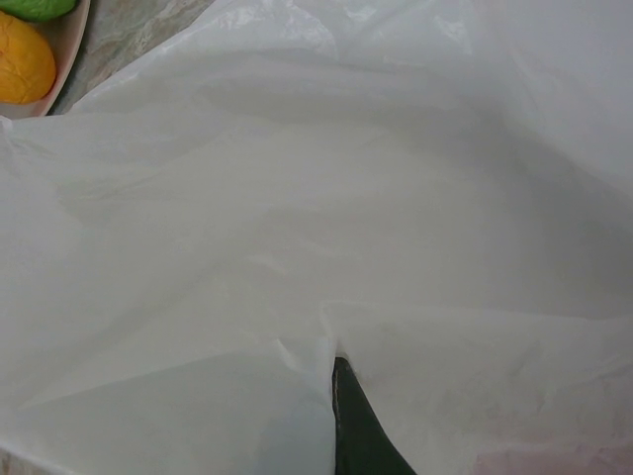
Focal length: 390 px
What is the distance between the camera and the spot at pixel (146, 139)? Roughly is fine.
10 inches.
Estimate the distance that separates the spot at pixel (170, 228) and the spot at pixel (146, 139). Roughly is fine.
3 inches.
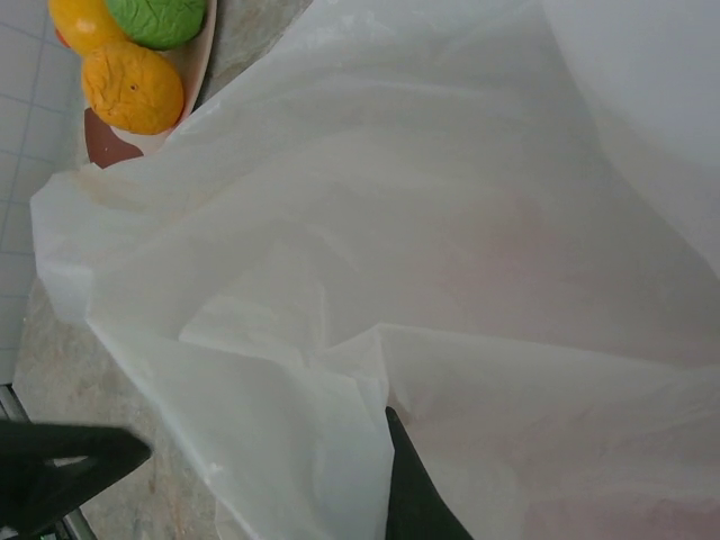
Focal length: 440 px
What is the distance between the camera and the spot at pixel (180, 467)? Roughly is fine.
13 inches.
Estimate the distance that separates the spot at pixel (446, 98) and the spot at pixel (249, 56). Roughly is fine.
7 inches.
